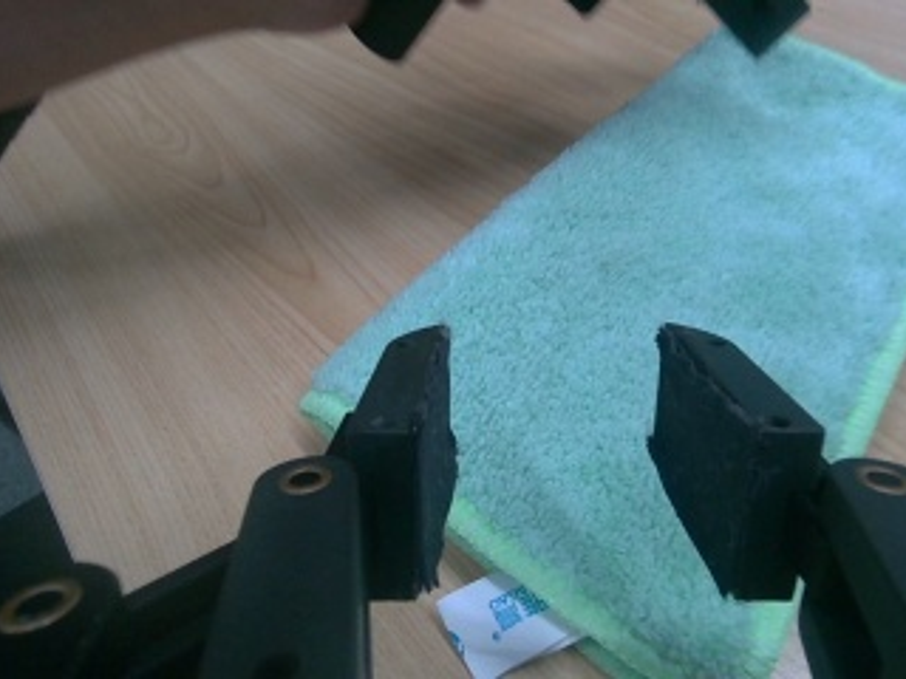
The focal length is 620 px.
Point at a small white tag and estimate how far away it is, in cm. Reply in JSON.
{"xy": [505, 629], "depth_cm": 13.7}
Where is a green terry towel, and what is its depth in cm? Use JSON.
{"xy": [751, 216], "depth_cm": 21.2}
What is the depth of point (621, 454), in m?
0.16
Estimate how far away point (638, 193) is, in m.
0.22
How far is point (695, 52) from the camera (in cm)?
26.9
